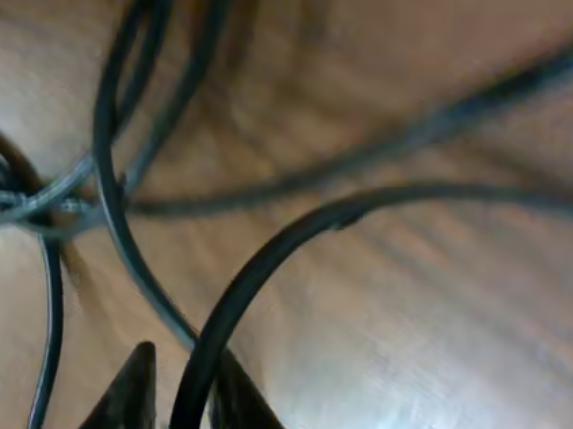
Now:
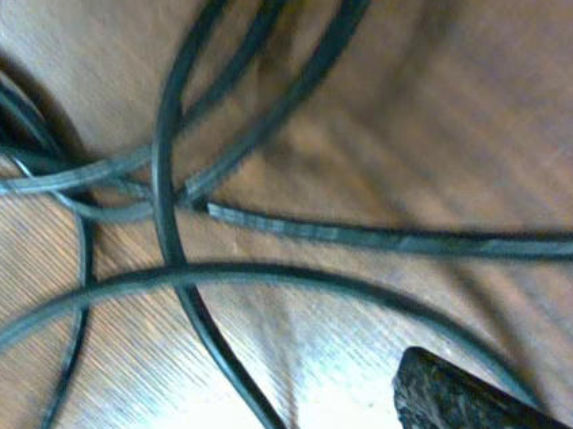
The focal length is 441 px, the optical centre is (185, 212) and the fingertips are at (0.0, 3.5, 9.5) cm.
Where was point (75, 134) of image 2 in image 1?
[33, 172]
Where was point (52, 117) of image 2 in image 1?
[13, 160]
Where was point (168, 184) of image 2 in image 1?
[111, 180]
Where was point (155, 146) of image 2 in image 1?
[94, 151]
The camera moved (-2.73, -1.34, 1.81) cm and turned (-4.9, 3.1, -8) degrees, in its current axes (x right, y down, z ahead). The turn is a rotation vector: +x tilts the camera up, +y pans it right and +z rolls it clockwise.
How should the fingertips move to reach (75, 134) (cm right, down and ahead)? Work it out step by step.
Match in image 1: (33, 172)
Lens distortion: small
With the camera's turn undone = (33, 172) rotated by (4.9, -3.1, 8) degrees = (14, 109)
Parallax in x = 14 − 75 = -61 px
Pixels from centre = 14 − 185 = -171 px
Depth = (focal length × move right − pixels from centre × move ahead) ÷ parallax = (441 × (-2.73) − (-171) × 1.81) ÷ (-61) = (-1203.93 − (-309.51)) ÷ (-61) = -894.42 ÷ (-61) = 14.7 cm
Right of the camera = (x − centre x) × depth ÷ focal length = (75 − 185) × 14.7 ÷ 441 = -3.7 cm
Down from the camera = (y − centre y) × depth ÷ focal length = (134 − 212) × 14.7 ÷ 441 = -2.6 cm
From the fingertips = (right, down, depth) − fingertips = (-3.7, -2.6, 14.7) − (0.0, 3.5, 9.5) = (-3.7, -6.1, 5.2) cm
Between the fingers? no
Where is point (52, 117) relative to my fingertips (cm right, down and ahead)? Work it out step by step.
Match in image 1: (13, 160)
Lens distortion: small
With the camera's turn undone = (13, 160) rotated by (4.9, -3.1, 8) degrees = (-6, 94)
Parallax in x = -6 − 52 = -58 px
Pixels from centre = -6 − 185 = -191 px
Depth = (focal length × move right − pixels from centre × move ahead) ÷ parallax = (441 × (-2.73) − (-191) × 1.81) ÷ (-58) = (-1203.93 − (-345.71)) ÷ (-58) = -858.22 ÷ (-58) = 14.8 cm
Right of the camera = (x − centre x) × depth ÷ focal length = (52 − 185) × 14.8 ÷ 441 = -4.5 cm
Down from the camera = (y − centre y) × depth ÷ focal length = (117 − 212) × 14.8 ÷ 441 = -3.2 cm
From the fingertips = (right, down, depth) − fingertips = (-4.5, -3.2, 14.8) − (0.0, 3.5, 9.5) = (-4.5, -6.7, 5.3) cm
Between the fingers? no
